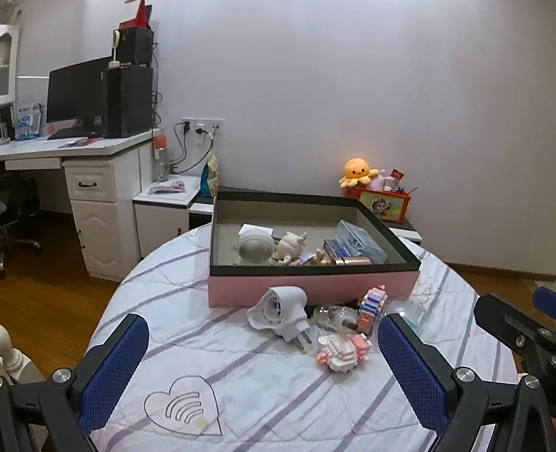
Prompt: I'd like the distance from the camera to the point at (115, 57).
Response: It's 101.0 centimeters away.

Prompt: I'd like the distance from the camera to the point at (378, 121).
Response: It's 141.7 centimeters away.

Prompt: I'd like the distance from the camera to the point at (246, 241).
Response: It's 33.6 centimeters away.

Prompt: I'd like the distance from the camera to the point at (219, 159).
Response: It's 155.0 centimeters away.

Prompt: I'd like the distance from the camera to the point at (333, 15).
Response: It's 116.5 centimeters away.

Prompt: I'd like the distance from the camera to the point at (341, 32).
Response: It's 120.8 centimeters away.

